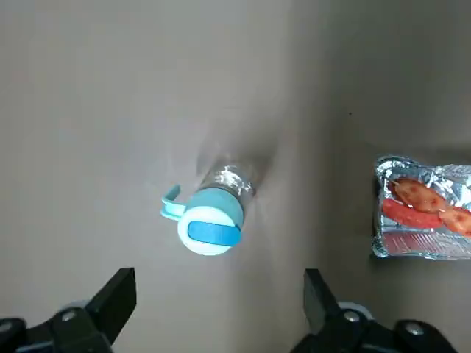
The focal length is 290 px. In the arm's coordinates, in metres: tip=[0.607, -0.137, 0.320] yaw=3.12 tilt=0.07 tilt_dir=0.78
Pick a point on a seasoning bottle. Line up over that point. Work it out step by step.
Seasoning bottle: at (214, 218)
Where the gripper would land: (240, 193)
Error right in the image ~ -0.023 m
Error up in the image ~ -0.009 m
Image right, in the arm's axes = (cos(yaw), sin(yaw)) = (cos(3.12), sin(3.12)) = (-1.000, 0.022)
Image up, in the arm's axes = (-sin(yaw), cos(yaw)) = (-0.022, -1.000)
Move = error right * image right + error up * image up = -0.023 * (-1.000, 0.022) + (-0.009) * (-0.022, -1.000) = (0.023, 0.008) m
Target = tip + move = (0.607, -0.137) + (0.023, 0.008) = (0.630, -0.129) m
Length of the move = sqrt(0.023**2 + 0.008**2) = 0.024 m
Lined up already (within 0.02 m)? 0.024 >= 0.02, so no
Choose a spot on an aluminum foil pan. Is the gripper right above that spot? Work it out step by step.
Aluminum foil pan: at (423, 218)
Where the gripper would land: (240, 193)
Error right in the image ~ 0.288 m
Error up in the image ~ -0.065 m
Image right, in the arm's axes = (cos(yaw), sin(yaw)) = (cos(3.12), sin(3.12)) = (-1.000, 0.022)
Image up, in the arm's axes = (-sin(yaw), cos(yaw)) = (-0.022, -1.000)
Move = error right * image right + error up * image up = 0.288 * (-1.000, 0.022) + (-0.065) * (-0.022, -1.000) = (-0.287, 0.071) m
Target = tip + move = (0.607, -0.137) + (-0.287, 0.071) = (0.320, -0.066) m
Length of the move = sqrt((-0.287)**2 + 0.071**2) = 0.296 m
Lined up (within 0.02 m)? 0.296 >= 0.02, so no
